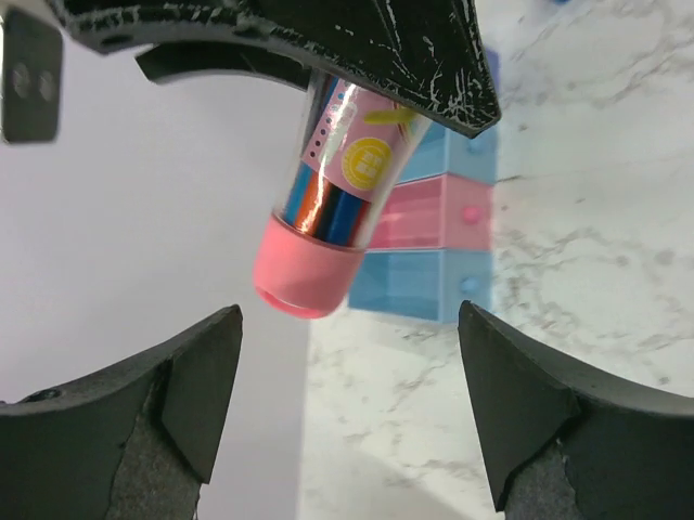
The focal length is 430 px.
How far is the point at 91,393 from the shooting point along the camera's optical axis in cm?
7.5

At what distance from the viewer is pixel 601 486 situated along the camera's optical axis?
66 millimetres

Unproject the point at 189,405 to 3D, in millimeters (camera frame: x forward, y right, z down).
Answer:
(102, -40, 35)

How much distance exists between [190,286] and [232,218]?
0.124 meters

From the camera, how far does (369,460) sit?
60.4 cm

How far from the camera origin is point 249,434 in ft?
2.305

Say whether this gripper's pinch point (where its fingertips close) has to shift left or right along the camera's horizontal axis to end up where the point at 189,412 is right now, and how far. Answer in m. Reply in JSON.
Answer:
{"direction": "left", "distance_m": 0.038}

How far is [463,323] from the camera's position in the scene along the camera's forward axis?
144 mm

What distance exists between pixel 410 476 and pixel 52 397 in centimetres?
53.9

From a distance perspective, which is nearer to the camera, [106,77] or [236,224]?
[106,77]

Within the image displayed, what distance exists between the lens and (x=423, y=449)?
52.1 cm

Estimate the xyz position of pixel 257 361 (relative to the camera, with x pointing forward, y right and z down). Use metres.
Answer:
(0.706, -0.159, 0.166)

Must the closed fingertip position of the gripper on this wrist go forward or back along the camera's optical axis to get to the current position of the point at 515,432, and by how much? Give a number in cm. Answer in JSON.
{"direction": "back", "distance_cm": 5.2}

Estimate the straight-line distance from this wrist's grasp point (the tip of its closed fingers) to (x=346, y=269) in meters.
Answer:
0.024

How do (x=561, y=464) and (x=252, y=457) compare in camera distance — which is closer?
(x=561, y=464)

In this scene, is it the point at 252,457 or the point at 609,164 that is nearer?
the point at 609,164

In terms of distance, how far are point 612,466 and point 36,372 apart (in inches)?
25.60

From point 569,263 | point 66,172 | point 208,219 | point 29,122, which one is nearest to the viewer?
point 29,122

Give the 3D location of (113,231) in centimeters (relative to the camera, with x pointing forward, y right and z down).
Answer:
(57.7, -32.8, -4.1)

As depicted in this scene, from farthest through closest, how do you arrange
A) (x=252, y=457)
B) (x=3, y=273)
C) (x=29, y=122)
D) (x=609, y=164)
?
1. (x=252, y=457)
2. (x=3, y=273)
3. (x=609, y=164)
4. (x=29, y=122)

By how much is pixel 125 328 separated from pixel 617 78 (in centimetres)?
64.4

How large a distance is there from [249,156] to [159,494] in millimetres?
651

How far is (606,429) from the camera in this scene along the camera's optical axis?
0.206 ft

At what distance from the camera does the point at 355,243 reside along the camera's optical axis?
163 mm

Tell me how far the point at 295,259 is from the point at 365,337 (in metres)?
0.481

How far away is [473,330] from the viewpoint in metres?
0.131

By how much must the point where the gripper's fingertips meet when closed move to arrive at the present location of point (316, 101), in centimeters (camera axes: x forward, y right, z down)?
(0.4, -1.2, -7.6)
